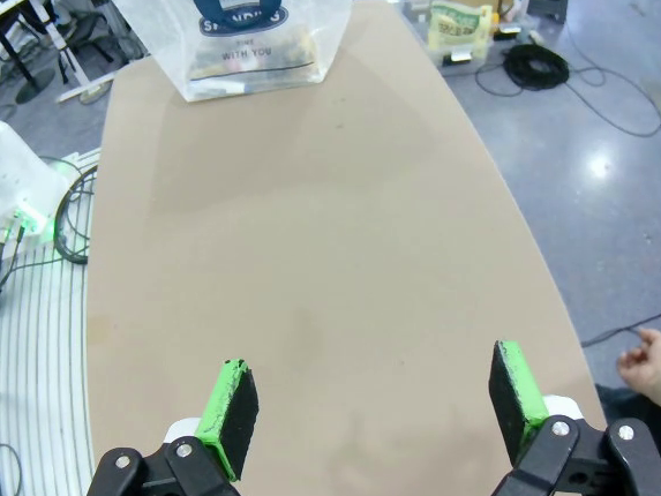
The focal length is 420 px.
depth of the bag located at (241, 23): 53.9 cm.
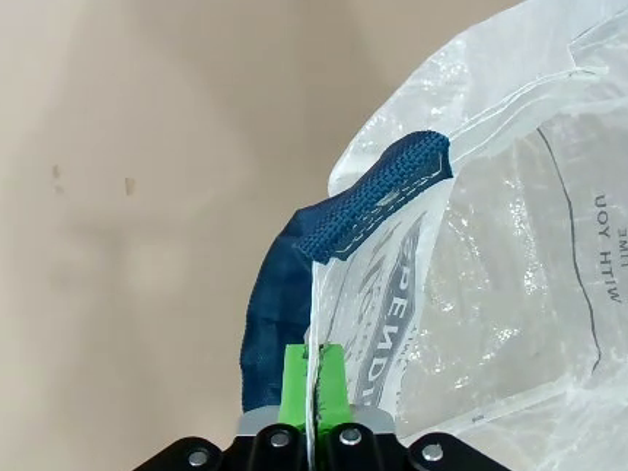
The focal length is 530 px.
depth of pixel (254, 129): 38.9 cm.
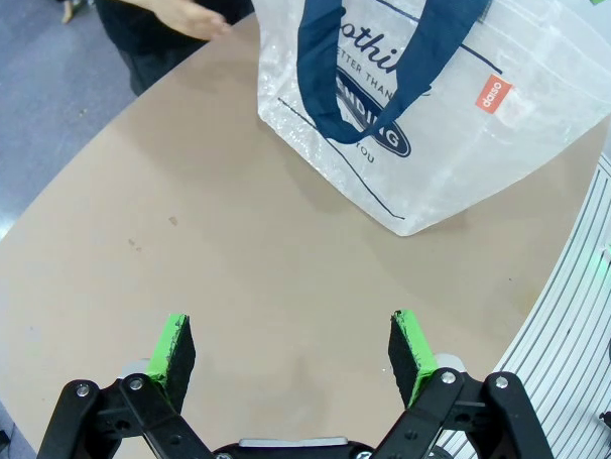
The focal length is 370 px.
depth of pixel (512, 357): 52.2 cm.
